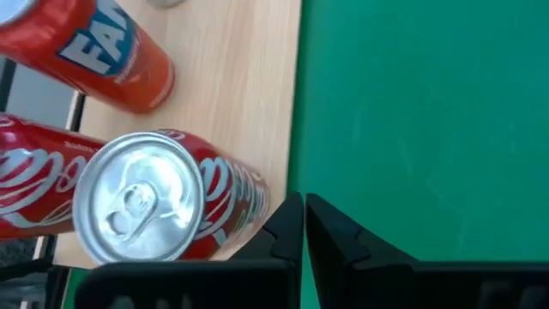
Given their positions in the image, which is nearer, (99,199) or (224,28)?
(99,199)

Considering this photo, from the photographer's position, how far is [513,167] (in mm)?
250

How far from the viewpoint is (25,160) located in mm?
128

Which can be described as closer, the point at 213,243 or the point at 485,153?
the point at 213,243

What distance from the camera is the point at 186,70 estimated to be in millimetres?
255

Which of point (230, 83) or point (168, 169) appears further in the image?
point (230, 83)

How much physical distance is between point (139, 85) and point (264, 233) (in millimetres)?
183

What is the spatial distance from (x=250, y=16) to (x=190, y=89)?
87 mm

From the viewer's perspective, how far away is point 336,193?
0.28 meters

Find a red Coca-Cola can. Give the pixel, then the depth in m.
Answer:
[163,210], 0.107 m

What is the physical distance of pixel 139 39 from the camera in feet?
0.64

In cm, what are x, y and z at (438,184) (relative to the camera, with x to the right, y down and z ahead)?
(15.2, 2.5, 25.9)

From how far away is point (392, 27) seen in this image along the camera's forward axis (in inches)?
11.77

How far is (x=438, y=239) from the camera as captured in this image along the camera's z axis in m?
0.25

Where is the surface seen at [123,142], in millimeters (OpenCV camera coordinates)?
(-62, -6, 112)

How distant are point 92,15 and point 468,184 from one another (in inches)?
12.39

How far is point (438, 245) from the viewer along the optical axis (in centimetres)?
24.8

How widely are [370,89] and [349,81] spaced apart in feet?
0.08
